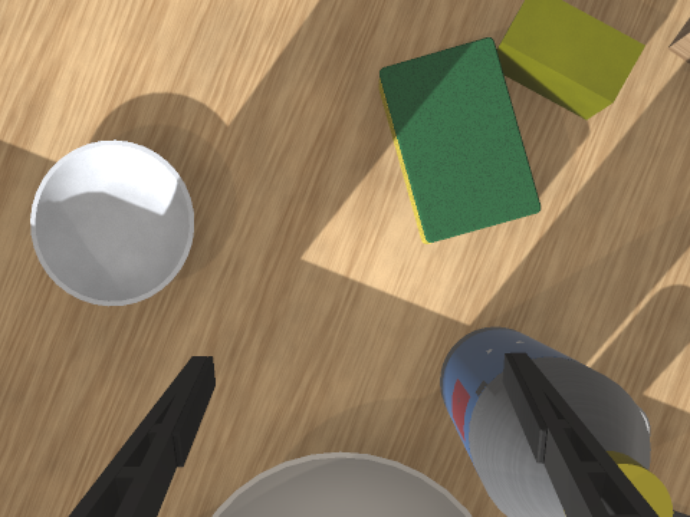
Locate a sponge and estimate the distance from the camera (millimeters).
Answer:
[457,141], 354 millimeters

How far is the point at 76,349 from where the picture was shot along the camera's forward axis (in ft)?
1.318

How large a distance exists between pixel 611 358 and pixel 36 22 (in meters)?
0.423

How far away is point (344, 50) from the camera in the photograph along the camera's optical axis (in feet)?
1.291

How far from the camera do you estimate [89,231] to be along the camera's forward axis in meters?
0.397

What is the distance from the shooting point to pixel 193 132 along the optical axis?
1.306 feet

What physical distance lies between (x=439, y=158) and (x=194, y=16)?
184mm

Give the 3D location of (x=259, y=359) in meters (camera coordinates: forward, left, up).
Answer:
(0.396, 0.054, -0.064)

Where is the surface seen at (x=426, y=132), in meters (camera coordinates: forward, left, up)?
(0.355, -0.046, 0.072)

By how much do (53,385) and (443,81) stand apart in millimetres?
308

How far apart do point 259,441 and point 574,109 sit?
0.938 feet

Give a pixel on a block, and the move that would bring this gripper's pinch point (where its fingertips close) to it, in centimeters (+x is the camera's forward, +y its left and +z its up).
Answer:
[567,56], offset (19.2, -12.0, 13.9)

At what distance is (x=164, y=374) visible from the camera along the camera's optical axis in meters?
0.399

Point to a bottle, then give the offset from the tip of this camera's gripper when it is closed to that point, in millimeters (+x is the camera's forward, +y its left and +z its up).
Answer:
(503, 434), offset (87, -58, -41)

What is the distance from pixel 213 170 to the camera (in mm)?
398

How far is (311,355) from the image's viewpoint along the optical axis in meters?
0.395

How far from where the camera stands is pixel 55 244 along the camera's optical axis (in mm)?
387

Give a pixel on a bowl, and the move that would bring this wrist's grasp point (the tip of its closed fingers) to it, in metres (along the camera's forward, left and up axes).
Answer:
[112, 223], offset (0.245, 0.150, 0.049)
